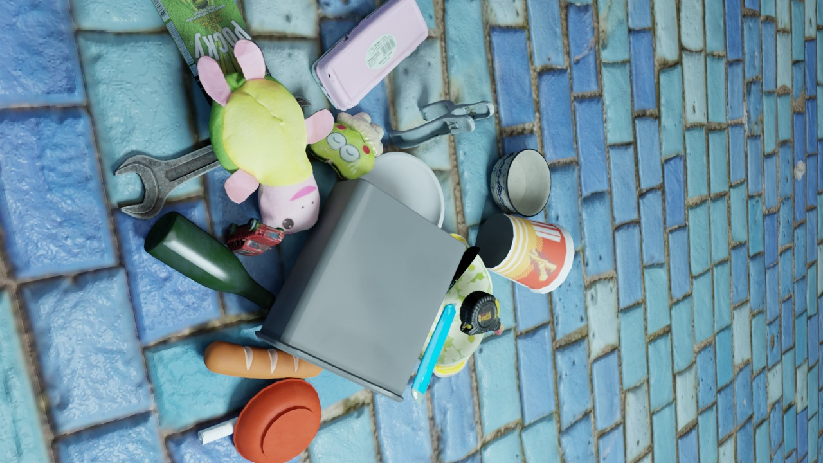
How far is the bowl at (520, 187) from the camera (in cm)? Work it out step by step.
Edge pixels: (525, 148), (525, 217)
Physical size ≈ 11.8 cm
Size in pixels = 217 - 148 = 69 px
Focal length ≈ 590 px
Distance = focal length * physical size / size in pixels = 590 * 11.8 / 69 = 100.9 cm
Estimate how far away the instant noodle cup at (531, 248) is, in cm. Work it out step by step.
Edge pixels: (475, 242), (572, 263)
Physical size ≈ 16.8 cm
Size in pixels = sqrt((572 - 475)^2 + (263 - 242)^2) = 99 px
Distance = focal length * physical size / size in pixels = 590 * 16.8 / 99 = 100.1 cm
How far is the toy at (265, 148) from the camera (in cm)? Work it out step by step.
Edge pixels: (243, 38), (299, 232)
Physical size ≈ 23.8 cm
Size in pixels = sqrt((299 - 243)^2 + (232 - 38)^2) = 202 px
Distance = focal length * physical size / size in pixels = 590 * 23.8 / 202 = 69.5 cm
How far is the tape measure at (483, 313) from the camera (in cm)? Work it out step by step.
Edge pixels: (480, 290), (480, 333)
Physical size ≈ 6.6 cm
Size in pixels = 333 - 290 = 43 px
Distance = focal length * physical size / size in pixels = 590 * 6.6 / 43 = 90.6 cm
